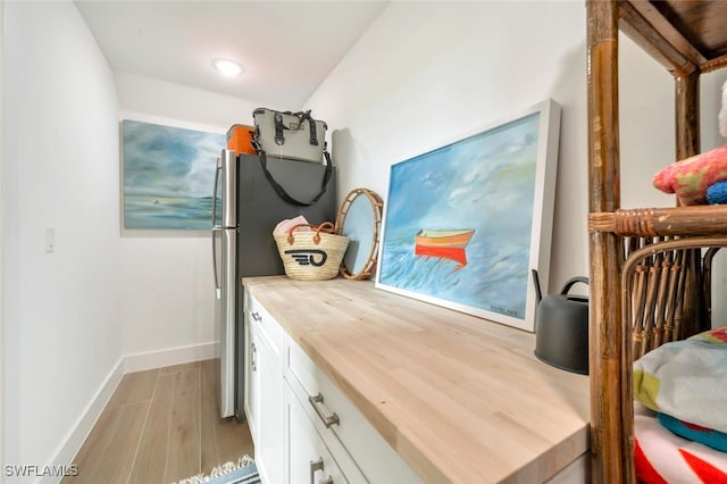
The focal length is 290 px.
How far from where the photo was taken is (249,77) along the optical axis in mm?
2359

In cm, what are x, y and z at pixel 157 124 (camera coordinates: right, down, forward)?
(-177, -101, 250)

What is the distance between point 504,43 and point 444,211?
585 mm

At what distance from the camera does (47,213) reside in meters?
1.33

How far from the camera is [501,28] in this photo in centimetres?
98

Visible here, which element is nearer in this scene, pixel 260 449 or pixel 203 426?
pixel 260 449

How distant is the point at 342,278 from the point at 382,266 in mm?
407

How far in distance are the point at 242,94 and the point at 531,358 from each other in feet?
9.84

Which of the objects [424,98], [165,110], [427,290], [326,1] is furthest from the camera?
[165,110]

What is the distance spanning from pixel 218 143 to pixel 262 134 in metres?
1.11

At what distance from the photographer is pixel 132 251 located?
8.02 ft

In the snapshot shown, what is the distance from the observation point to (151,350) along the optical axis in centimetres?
250

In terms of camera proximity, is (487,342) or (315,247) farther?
(315,247)

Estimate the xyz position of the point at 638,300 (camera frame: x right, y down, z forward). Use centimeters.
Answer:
(48, 10, 50)

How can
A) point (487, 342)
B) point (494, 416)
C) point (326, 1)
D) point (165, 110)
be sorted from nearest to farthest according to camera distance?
point (494, 416)
point (487, 342)
point (326, 1)
point (165, 110)

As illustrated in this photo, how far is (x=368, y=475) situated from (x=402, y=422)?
0.17 meters

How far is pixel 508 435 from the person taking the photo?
37 cm

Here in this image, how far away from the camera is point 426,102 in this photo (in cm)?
130

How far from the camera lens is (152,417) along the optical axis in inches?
71.2

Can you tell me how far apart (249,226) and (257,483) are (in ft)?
4.23

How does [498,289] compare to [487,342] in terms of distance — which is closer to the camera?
[487,342]

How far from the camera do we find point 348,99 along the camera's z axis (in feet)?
6.66

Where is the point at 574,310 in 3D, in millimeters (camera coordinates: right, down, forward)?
(394, 129, 546)
